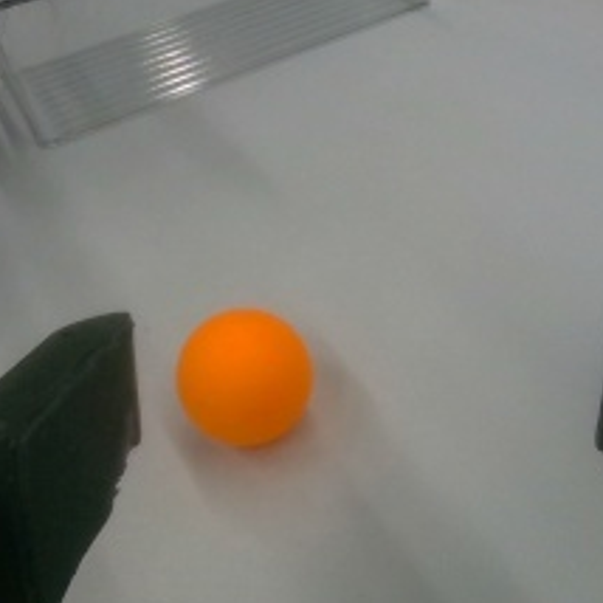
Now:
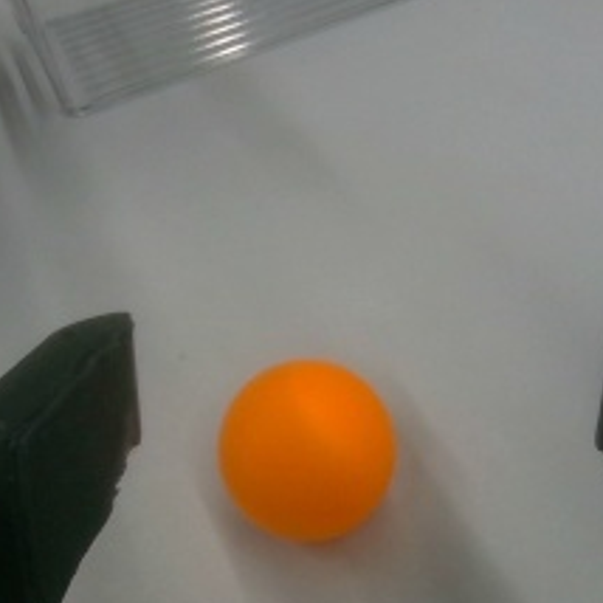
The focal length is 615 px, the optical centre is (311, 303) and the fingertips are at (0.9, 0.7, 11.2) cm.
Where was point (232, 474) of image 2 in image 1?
[189, 400]
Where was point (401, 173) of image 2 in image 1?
[329, 180]
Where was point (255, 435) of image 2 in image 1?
[206, 371]
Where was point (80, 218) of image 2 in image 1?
[57, 230]
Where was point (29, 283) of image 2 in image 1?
[18, 286]
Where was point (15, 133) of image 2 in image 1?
out of view
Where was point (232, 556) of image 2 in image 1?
[196, 479]
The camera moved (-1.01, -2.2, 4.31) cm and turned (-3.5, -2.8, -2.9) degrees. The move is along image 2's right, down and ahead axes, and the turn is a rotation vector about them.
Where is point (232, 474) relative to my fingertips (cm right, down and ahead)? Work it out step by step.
Match in image 1: (189, 400)
Lens distortion: small
With the camera's turn undone = (189, 400) rotated by (3.5, 2.8, 2.9) degrees = (217, 356)
Shift in y = 356 - 474 = -118 px
Pixels from centre = 356 - 303 = 53 px
Depth = (focal length * move down - pixels from centre * move ahead) / shift = (615 * (-2.2) - 53 * 4.31) / (-118) = (-1353 - 228.43) / (-118) = -1581.43 / (-118) = 13.4 cm
Right of the camera = (x - centre x) * depth / focal length = (232 - 311) * 13.4 / 615 = -1.7 cm
Down from the camera = (y - centre y) * depth / focal length = (474 - 303) * 13.4 / 615 = 3.7 cm
From the fingertips = (right, down, depth) - fingertips = (-1.7, 3.7, 13.4) - (0.9, 0.7, 11.2) = (-2.6, 3.0, 2.2) cm
Between the fingers? no
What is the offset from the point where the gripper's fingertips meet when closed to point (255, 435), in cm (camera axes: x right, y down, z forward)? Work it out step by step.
Match in image 1: (206, 371)
Lens distortion: small
With the camera's turn undone = (206, 371) rotated by (3.5, 2.8, 2.9) degrees = (235, 328)
Shift in y = 328 - 435 = -107 px
Pixels from centre = 328 - 303 = 25 px
Depth = (focal length * move down - pixels from centre * move ahead) / shift = (615 * (-2.2) - 25 * 4.31) / (-107) = (-1353 - 107.75) / (-107) = -1460.75 / (-107) = 13.7 cm
Right of the camera = (x - centre x) * depth / focal length = (255 - 311) * 13.7 / 615 = -1.2 cm
Down from the camera = (y - centre y) * depth / focal length = (435 - 303) * 13.7 / 615 = 2.9 cm
From the fingertips = (right, down, depth) - fingertips = (-1.2, 2.9, 13.7) - (0.9, 0.7, 11.2) = (-2.1, 2.2, 2.5) cm
Between the fingers? no
